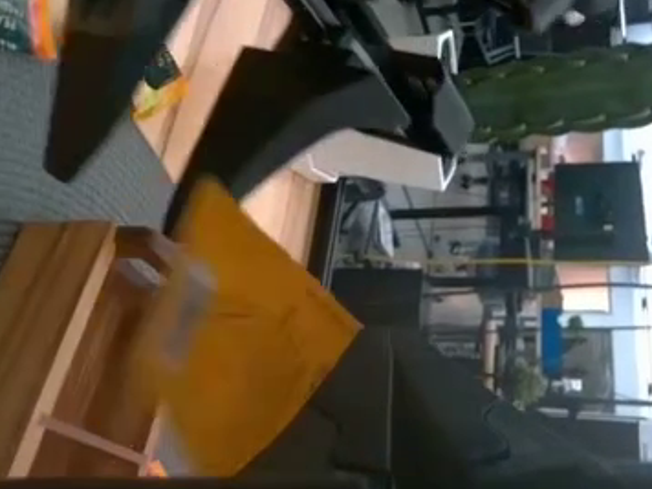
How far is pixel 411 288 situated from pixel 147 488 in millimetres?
2557

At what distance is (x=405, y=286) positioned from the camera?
255.7cm

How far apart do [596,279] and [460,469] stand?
11.505 ft

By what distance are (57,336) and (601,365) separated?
3.61m

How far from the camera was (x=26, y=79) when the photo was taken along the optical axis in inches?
10.42

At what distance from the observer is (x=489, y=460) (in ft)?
0.20

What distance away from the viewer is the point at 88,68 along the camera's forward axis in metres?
0.14

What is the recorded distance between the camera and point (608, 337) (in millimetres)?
3384

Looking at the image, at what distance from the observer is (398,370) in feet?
0.28

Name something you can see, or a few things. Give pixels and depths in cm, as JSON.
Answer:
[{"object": "sachet", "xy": [244, 350], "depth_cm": 12.6}]

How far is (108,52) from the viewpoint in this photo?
0.14 m

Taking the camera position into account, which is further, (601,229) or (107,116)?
(601,229)

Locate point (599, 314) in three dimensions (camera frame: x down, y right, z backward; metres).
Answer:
(0.409, 1.603, -3.446)

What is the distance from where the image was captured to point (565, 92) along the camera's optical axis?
46.8 centimetres

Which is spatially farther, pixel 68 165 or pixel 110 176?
pixel 110 176

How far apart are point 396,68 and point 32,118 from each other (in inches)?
6.65

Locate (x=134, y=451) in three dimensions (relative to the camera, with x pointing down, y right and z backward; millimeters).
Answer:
(92, -85, -264)

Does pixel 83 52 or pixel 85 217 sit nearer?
pixel 83 52
